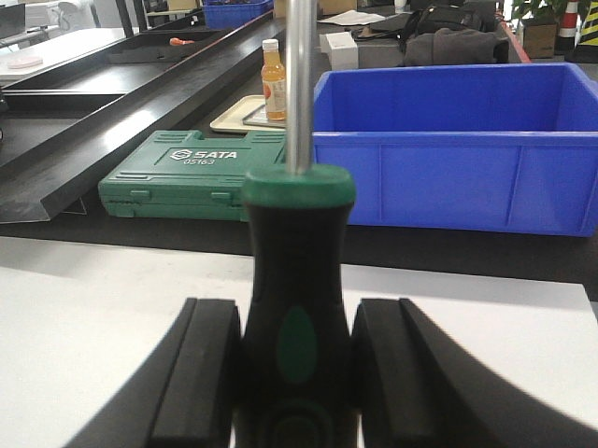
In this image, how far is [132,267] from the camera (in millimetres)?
818

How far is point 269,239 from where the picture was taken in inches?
3.75

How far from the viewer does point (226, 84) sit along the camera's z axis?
1451 mm

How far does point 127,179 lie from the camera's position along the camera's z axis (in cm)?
86.1

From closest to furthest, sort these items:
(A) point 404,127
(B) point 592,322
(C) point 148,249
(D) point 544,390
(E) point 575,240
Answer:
(D) point 544,390, (B) point 592,322, (E) point 575,240, (C) point 148,249, (A) point 404,127

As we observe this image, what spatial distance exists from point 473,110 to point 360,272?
1.475 feet

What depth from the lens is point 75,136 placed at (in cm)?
124.5

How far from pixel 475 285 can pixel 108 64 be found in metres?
2.448

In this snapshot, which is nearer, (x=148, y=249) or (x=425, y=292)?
(x=425, y=292)

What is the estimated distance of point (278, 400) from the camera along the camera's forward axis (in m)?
0.098

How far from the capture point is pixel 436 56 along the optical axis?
1.313 meters

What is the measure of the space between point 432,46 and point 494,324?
966 mm

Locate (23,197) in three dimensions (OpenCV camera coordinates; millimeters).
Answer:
(-561, -23, 958)

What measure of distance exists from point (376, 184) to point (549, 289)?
291 millimetres

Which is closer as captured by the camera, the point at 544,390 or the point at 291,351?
the point at 291,351

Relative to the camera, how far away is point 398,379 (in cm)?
8.7

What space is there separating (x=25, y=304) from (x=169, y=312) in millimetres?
250

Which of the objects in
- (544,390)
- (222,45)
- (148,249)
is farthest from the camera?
(222,45)

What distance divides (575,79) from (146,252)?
32.52 inches

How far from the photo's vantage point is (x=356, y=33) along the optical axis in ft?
6.946

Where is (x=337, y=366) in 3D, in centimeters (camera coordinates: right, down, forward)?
(0.9, 3.4, 10.0)

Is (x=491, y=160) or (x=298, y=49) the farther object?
(x=491, y=160)

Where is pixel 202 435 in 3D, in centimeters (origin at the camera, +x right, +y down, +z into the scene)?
(-1.5, 3.5, 7.2)
